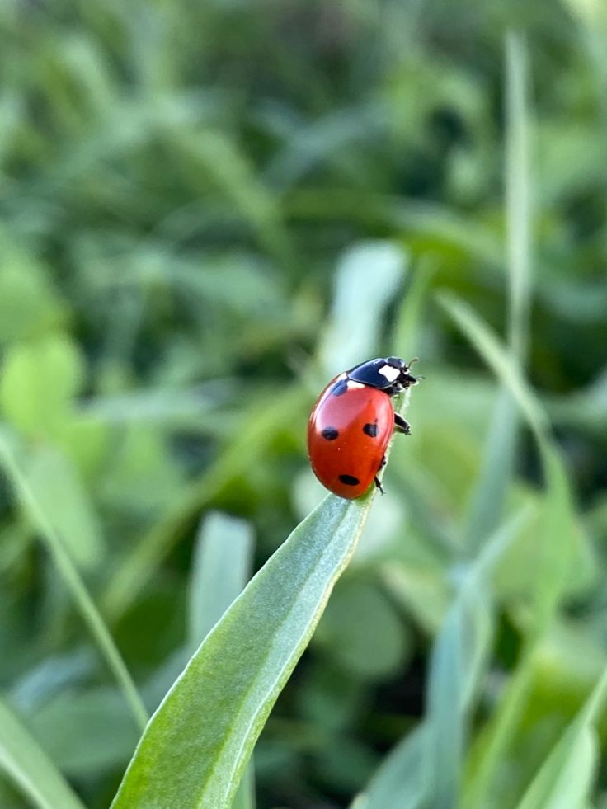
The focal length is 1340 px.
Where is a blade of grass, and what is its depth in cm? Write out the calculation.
Position in the image: (518, 300)
Edges: (472, 552), (522, 40)
Apparent size = √((522 - 472)² + (552 - 40)²) = 514 px
True size ≈ 4.2 cm
Distance from the camera = focal length × true size / apparent size = 1340 × 4.2 / 514 = 10.9 cm
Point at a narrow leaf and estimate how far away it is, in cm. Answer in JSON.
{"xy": [218, 571], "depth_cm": 8.4}
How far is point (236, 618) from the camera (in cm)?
6.4
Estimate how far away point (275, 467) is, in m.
0.117
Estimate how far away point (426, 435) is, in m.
0.116
